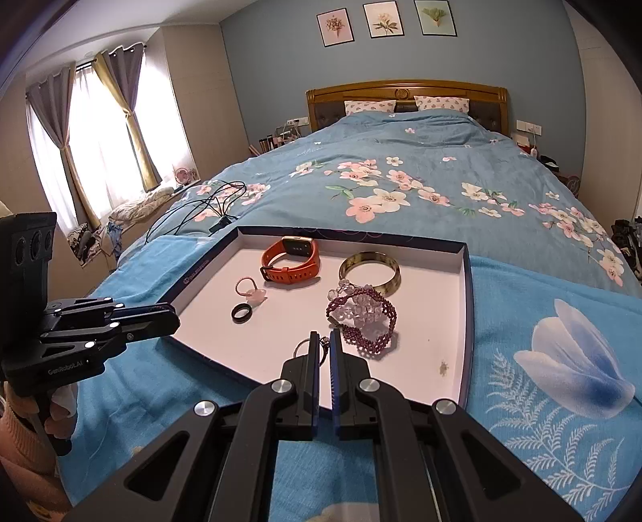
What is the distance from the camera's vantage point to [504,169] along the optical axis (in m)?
0.720

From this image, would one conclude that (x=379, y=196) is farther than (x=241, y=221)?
No

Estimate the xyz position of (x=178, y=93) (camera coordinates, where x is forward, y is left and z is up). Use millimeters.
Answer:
(1568, 1390, 1786)

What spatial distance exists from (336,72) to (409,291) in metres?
2.373

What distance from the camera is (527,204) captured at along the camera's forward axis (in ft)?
1.655

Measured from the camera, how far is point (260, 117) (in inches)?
89.90

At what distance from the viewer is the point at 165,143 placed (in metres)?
1.874

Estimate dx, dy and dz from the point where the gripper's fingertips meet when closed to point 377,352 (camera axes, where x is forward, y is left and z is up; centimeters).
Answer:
(5.2, -4.1, -2.1)

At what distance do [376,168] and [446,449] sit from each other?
0.761 meters

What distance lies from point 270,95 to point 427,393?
2851mm

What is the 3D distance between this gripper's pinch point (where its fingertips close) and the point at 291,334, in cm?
8.8

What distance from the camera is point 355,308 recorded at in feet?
0.653

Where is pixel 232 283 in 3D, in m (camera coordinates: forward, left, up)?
(0.283, 0.107, -0.007)

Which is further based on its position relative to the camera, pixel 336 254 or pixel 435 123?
pixel 435 123

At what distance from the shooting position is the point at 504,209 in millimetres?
488

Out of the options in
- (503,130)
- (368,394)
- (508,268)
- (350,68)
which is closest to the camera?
(368,394)

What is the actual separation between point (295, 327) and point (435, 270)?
154 millimetres

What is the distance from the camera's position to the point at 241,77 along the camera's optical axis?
1.985 meters

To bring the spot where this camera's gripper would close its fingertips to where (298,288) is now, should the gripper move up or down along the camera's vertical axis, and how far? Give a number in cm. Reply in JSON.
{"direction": "up", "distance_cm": 2.6}

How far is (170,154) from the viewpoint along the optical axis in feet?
6.546

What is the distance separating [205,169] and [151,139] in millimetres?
719

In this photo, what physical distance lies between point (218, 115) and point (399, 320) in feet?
9.371

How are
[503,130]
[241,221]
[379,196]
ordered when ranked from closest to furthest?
[379,196] → [241,221] → [503,130]

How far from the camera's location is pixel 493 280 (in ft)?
0.671

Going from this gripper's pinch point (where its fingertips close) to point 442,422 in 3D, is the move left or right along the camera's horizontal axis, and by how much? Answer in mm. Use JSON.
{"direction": "right", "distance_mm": 34}

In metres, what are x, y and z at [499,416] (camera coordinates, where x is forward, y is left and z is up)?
(0.117, -0.122, -0.096)

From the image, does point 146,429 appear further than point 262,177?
No
